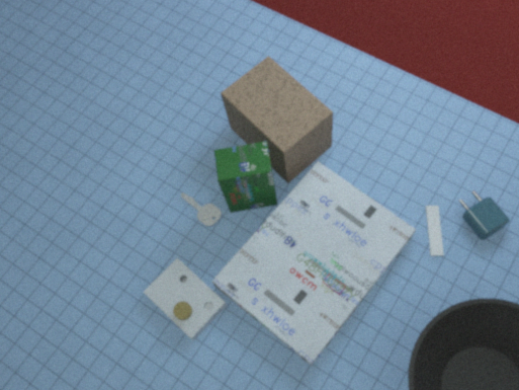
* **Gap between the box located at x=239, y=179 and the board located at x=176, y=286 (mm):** 82
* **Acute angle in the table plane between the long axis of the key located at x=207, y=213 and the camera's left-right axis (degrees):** 41
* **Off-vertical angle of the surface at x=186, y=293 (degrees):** 90
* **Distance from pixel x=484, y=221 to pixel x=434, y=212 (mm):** 56
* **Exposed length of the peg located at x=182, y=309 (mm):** 8
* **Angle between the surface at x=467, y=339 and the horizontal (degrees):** 50
